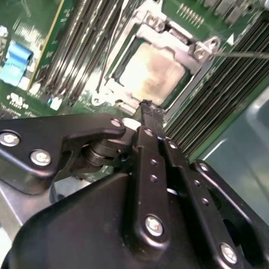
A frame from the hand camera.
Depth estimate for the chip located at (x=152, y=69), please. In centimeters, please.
18 centimeters

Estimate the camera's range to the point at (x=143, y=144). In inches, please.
4 inches

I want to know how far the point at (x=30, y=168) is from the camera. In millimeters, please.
65 millimeters

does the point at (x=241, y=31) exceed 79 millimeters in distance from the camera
Yes

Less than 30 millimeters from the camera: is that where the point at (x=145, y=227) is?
No

